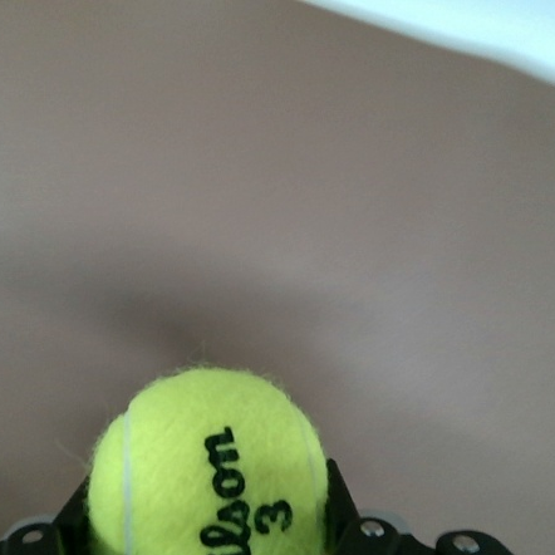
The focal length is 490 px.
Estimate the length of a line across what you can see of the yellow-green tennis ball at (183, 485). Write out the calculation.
Physical size ≈ 6.1 cm
Endpoints: (89, 485), (327, 485)
Apparent size = 327 - 89 = 238 px
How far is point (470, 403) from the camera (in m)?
0.249
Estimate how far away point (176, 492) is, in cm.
11.2
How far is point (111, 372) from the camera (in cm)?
26.6
